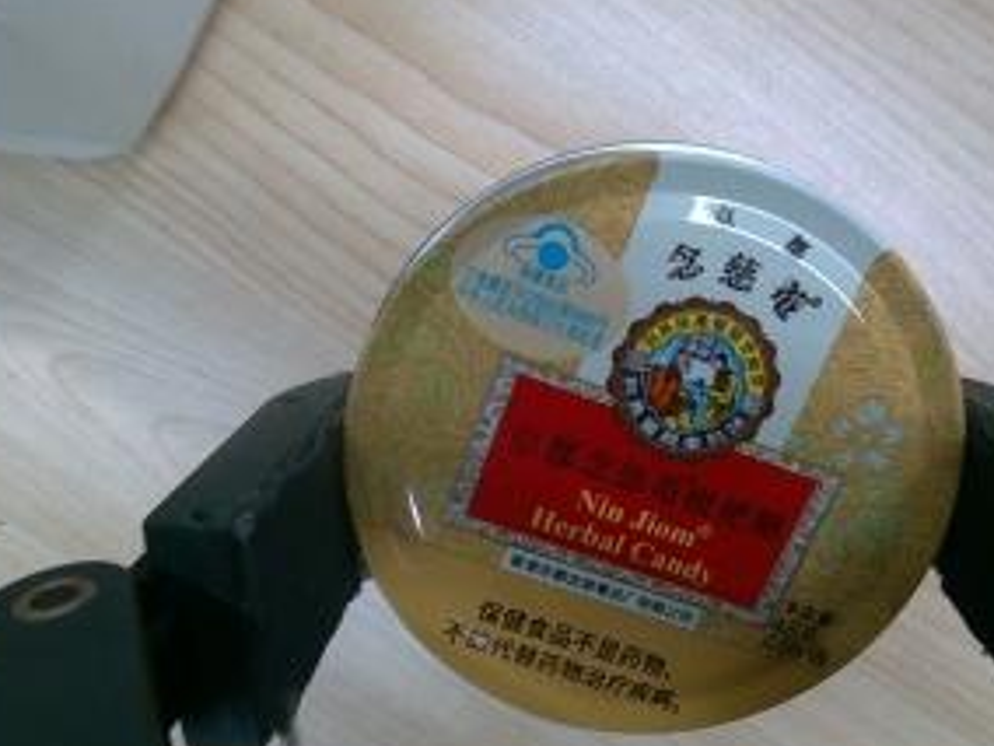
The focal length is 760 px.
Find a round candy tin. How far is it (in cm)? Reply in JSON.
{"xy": [656, 422], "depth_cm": 7.2}
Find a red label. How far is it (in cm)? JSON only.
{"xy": [687, 523], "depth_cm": 7.5}
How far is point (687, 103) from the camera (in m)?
0.18
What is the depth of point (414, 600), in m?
0.08
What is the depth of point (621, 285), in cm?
6.9
